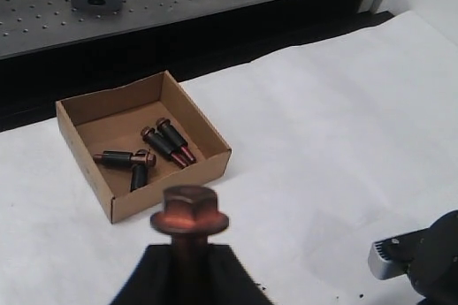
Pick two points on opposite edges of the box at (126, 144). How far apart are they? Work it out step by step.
True span ≈ 15.5 cm
Edge pixels: (79, 165), (201, 112)
Span in pixels = √((201 − 79)² + (165 − 112)²) = 133 px
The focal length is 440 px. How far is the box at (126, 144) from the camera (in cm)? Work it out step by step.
Depth = focal length × true span ÷ span in pixels = 440 × 15.5 ÷ 133 = 51.3 cm
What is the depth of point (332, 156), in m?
0.573
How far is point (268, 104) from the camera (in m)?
0.619
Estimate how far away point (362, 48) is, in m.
0.736
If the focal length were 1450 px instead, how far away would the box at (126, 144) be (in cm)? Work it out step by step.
Depth = focal length × true span ÷ span in pixels = 1450 × 15.5 ÷ 133 = 169.0 cm
